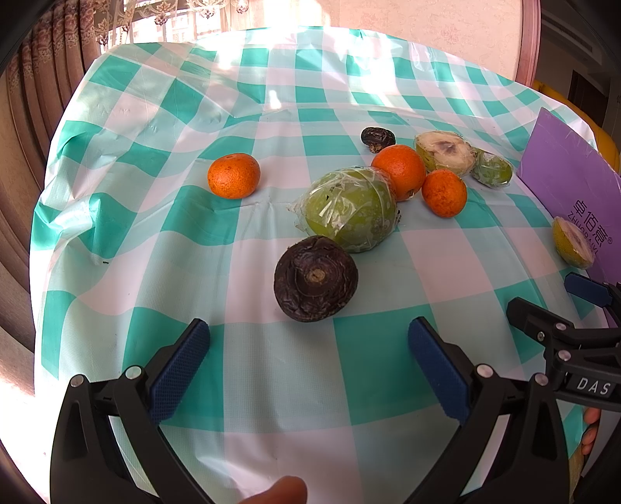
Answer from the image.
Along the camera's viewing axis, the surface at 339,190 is 13.3 cm out.
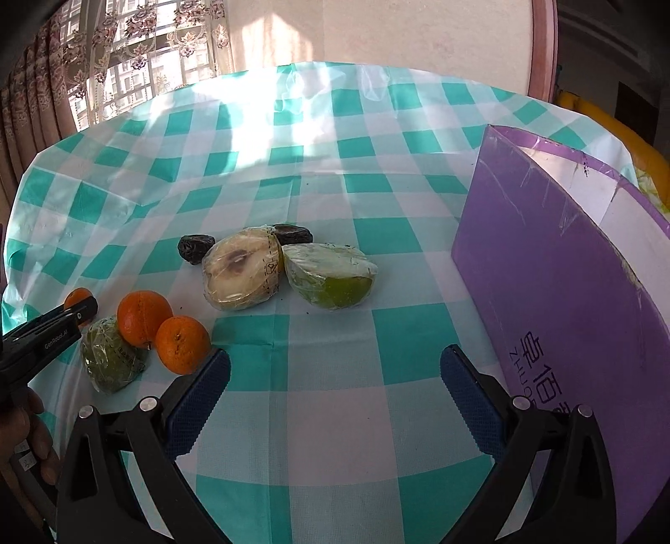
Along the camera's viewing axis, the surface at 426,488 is 9.7 cm out.
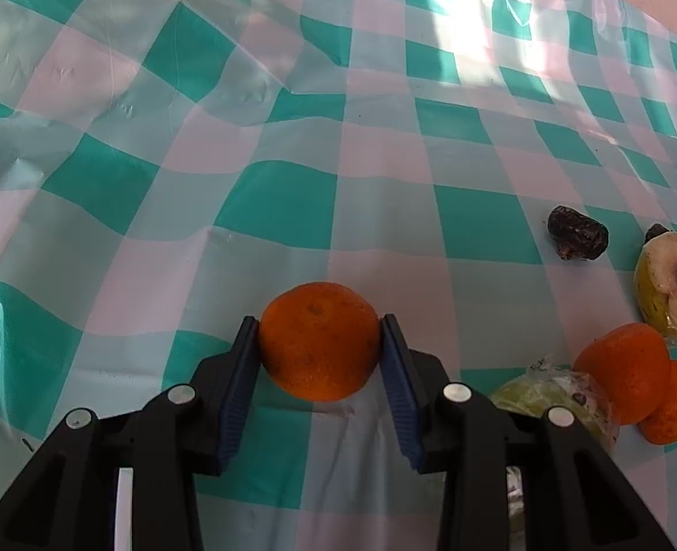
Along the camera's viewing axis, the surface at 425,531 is 9.6 cm out.
